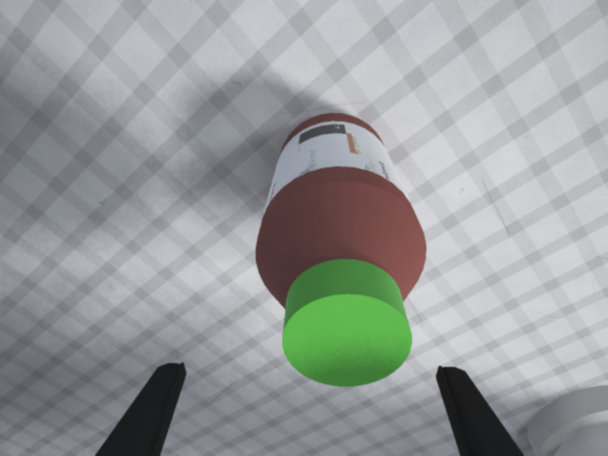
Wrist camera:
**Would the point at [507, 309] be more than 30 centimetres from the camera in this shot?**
No.

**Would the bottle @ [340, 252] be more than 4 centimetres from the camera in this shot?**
Yes.

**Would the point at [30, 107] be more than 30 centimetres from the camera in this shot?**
No.

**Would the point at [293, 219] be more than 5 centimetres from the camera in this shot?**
Yes.

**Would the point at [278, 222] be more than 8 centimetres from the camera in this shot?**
Yes.

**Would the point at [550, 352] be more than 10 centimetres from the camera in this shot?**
Yes.

